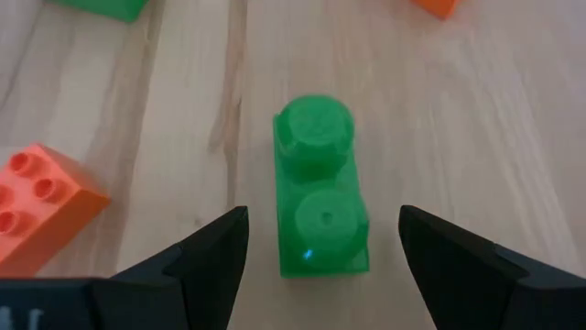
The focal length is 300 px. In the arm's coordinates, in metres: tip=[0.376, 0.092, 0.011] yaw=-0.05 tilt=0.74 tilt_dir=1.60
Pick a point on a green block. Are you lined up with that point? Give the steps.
Green block: at (320, 192)
Where the gripper would land if lowered straight down: (322, 218)
Error right in the image: about -0.001 m
Error up in the image: about 0.004 m
Image right, in the arm's axes = (cos(yaw), sin(yaw)) = (cos(-0.05), sin(-0.05)) = (0.999, -0.050)
Image up, in the arm's axes = (-sin(yaw), cos(yaw)) = (0.050, 0.999)
Move = error right * image right + error up * image up = -0.001 * (0.999, -0.050) + 0.004 * (0.050, 0.999) = (-0.001, 0.004) m
Target = tip + move = (0.376, 0.092) + (-0.001, 0.004) = (0.375, 0.096) m
Length of the move = sqrt((-0.001)^2 + 0.004^2) = 0.004 m
Lined up (within 0.02 m)? 0.004 < 0.02, so yes
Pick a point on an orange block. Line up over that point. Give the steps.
Orange block: at (36, 206)
Where the gripper would land if lowered straight down: (322, 218)
Error right in the image: about -0.106 m
Error up in the image: about 0.004 m
Image right, in the arm's axes = (cos(yaw), sin(yaw)) = (cos(-0.05), sin(-0.05)) = (0.999, -0.050)
Image up, in the arm's axes = (-sin(yaw), cos(yaw)) = (0.050, 0.999)
Move = error right * image right + error up * image up = -0.106 * (0.999, -0.050) + 0.004 * (0.050, 0.999) = (-0.106, 0.009) m
Target = tip + move = (0.376, 0.092) + (-0.106, 0.009) = (0.270, 0.101) m
Length of the move = sqrt((-0.106)^2 + 0.009^2) = 0.106 m
Lined up before moving (within 0.02 m)? 0.106 >= 0.02, so no
